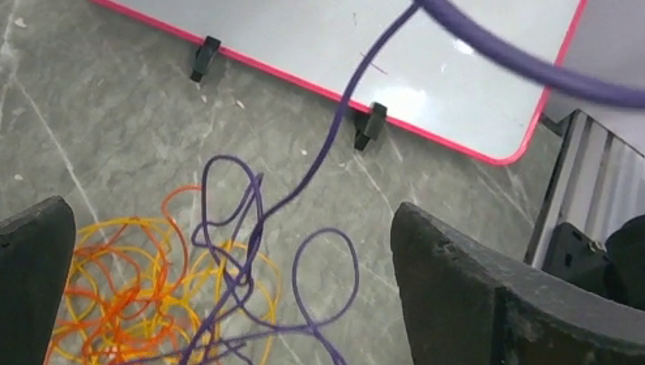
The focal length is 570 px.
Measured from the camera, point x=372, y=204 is 48 centimeters away.
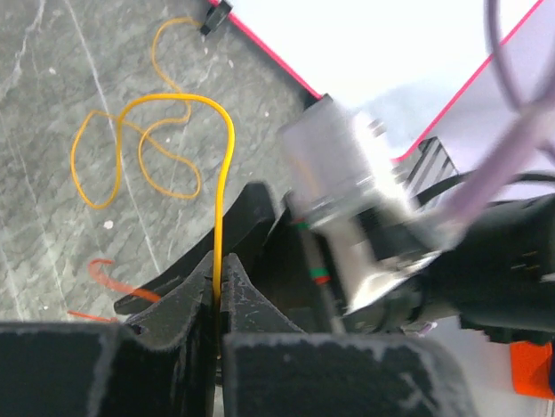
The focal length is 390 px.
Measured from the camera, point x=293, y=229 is 17 centimeters away.
